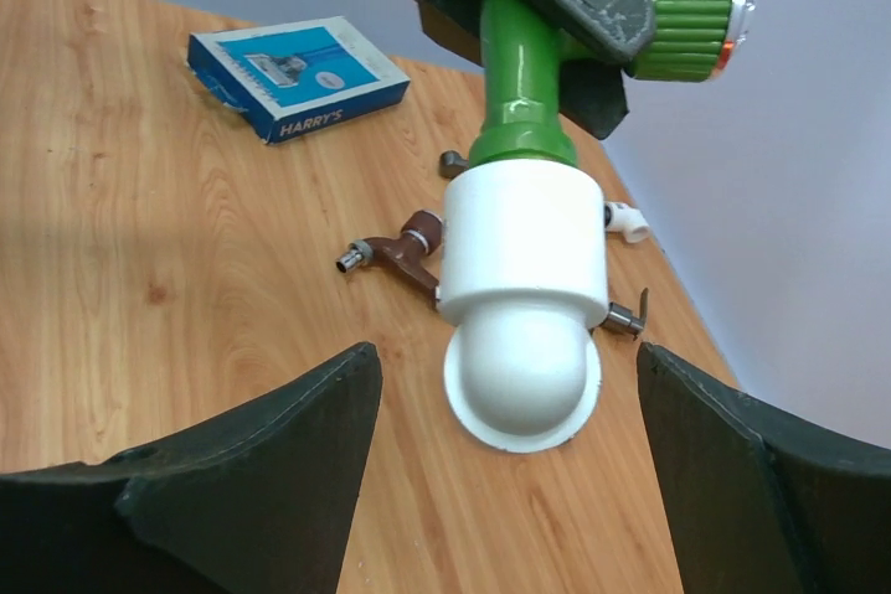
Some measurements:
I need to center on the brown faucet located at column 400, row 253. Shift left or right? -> left
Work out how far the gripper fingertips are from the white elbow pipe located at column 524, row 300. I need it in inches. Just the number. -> 1.9
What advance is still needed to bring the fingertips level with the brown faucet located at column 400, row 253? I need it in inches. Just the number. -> 9.7
